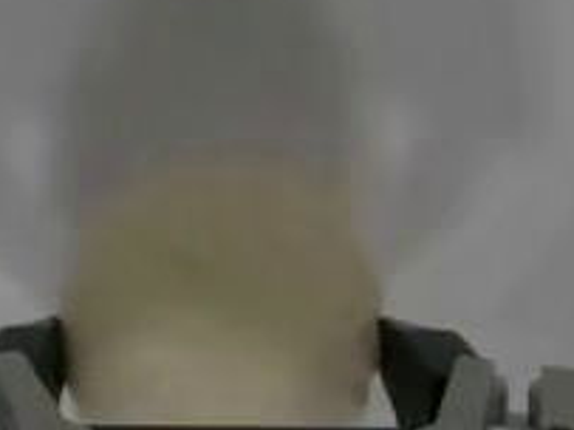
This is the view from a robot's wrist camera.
depth of the spot at (83, 125) (mm)	241
the spot at (292, 86) distance from viewpoint (mm)	252
measured depth of the spot at (391, 196) (mm)	264
distance from camera to the spot at (453, 108) (mm)	264
range to the spot at (275, 80) (mm)	251
